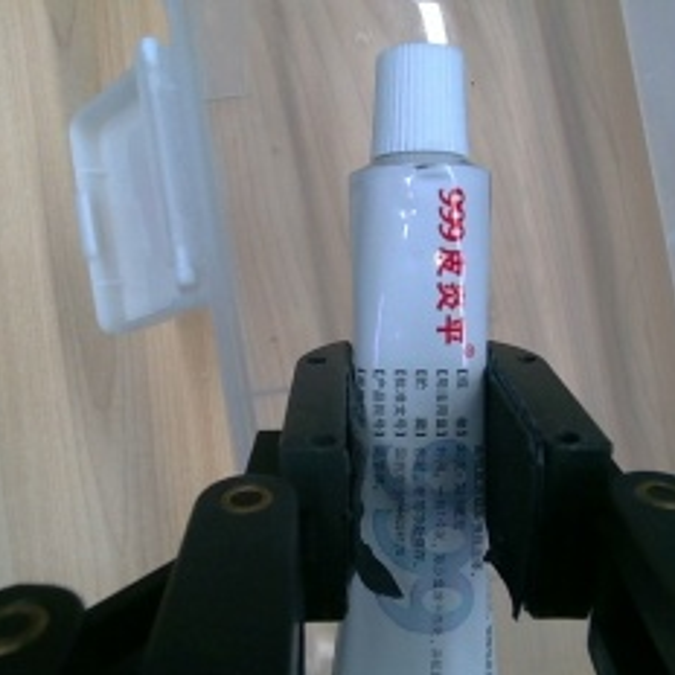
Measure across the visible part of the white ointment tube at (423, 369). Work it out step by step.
Actual size ≈ 1.9 cm
Edges: (356, 369), (484, 369)
Apparent size = 484 - 356 = 128 px
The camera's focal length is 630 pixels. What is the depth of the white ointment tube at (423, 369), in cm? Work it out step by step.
Distance = focal length × actual size / apparent size = 630 × 1.9 / 128 = 9.4 cm
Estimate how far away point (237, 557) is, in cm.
6.1
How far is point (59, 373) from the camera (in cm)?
23.5
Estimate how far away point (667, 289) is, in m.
0.28
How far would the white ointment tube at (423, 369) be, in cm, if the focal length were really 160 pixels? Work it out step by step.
Distance = focal length × actual size / apparent size = 160 × 1.9 / 128 = 2.4 cm
